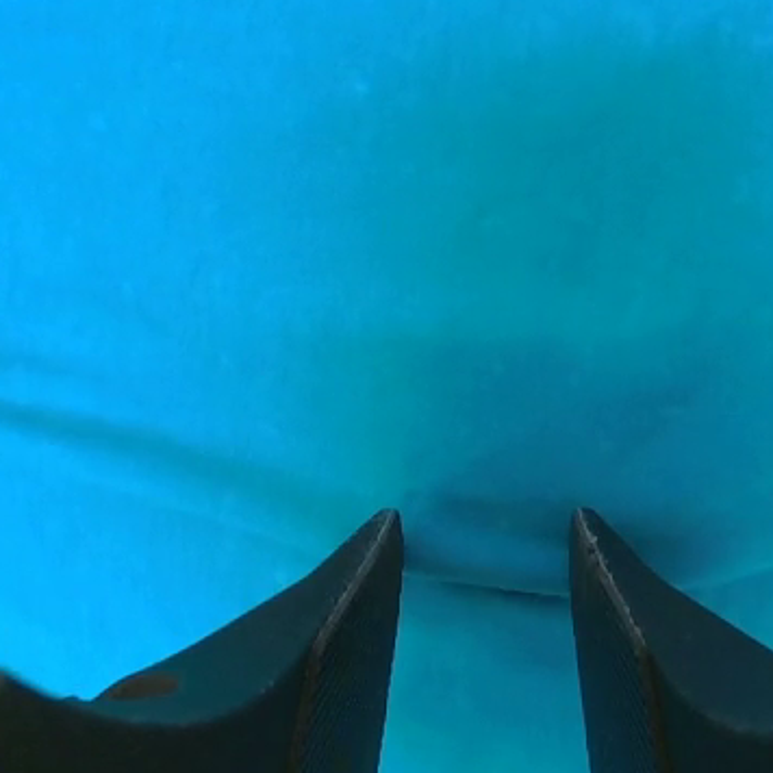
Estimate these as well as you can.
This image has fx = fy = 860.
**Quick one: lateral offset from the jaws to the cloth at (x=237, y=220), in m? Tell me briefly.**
Close to 0.043 meters to the left.

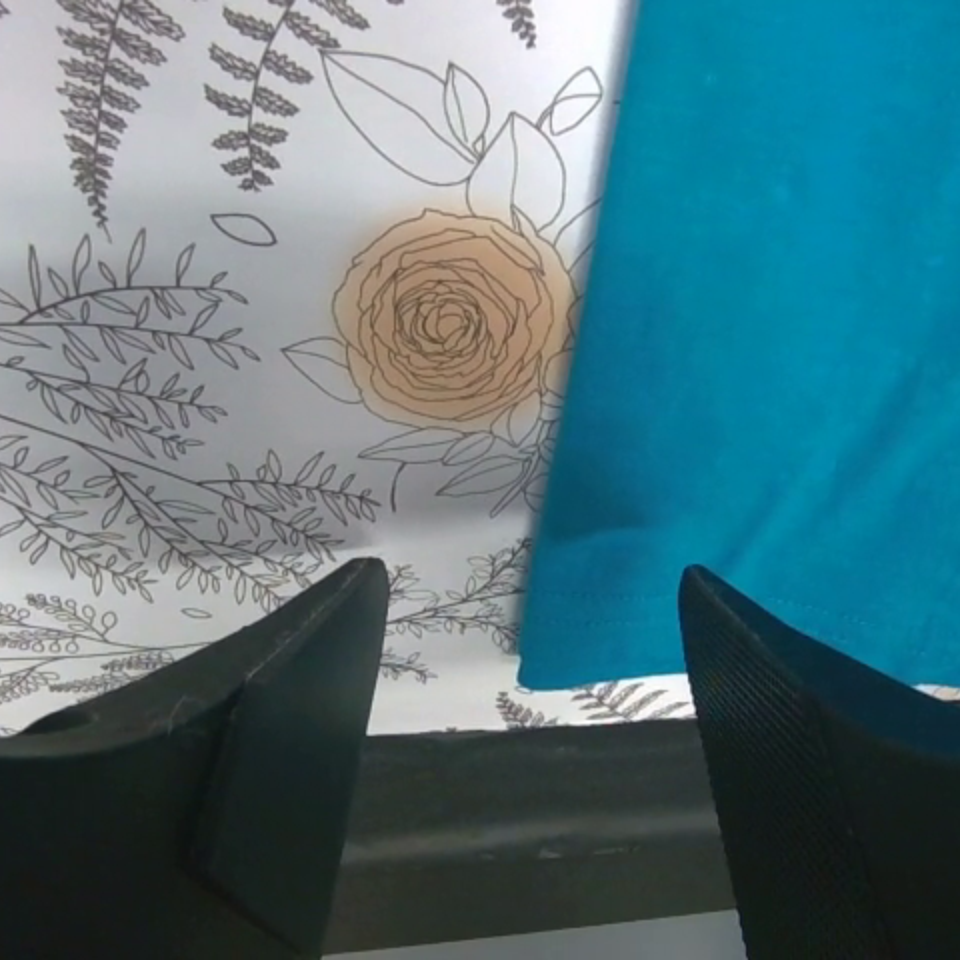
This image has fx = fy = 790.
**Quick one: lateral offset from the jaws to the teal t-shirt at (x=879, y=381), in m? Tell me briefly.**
Close to 0.070 meters to the right.

